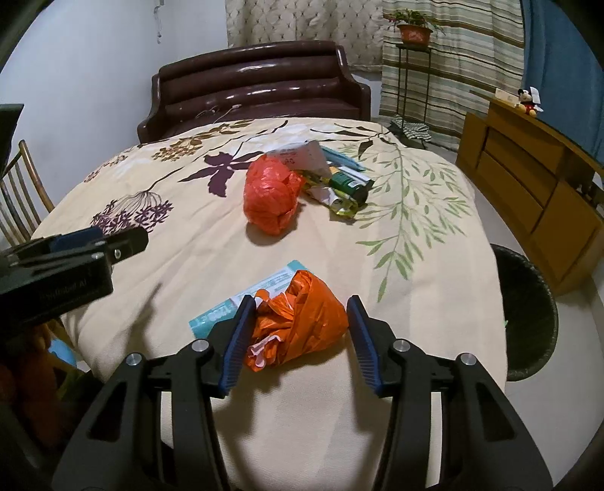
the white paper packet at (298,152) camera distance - 211 millimetres.
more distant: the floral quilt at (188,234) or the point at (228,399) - The floral quilt at (188,234).
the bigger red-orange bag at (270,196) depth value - 176 millimetres.
